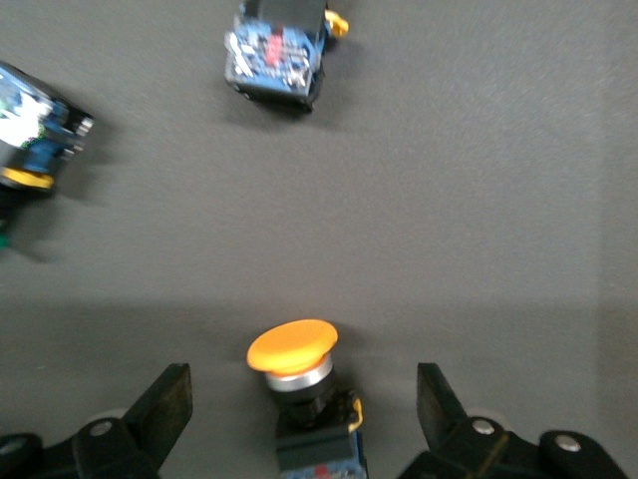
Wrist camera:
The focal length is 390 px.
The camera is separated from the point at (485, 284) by 182 mm.
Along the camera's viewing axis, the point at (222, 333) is 188 mm out.
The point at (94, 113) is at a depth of 180 mm.
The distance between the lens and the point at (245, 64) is 150 mm.
